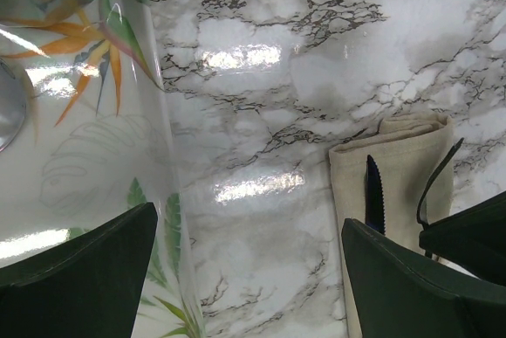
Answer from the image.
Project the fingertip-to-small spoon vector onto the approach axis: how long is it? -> 0.042 m.
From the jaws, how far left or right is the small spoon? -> Left 0.105 m.
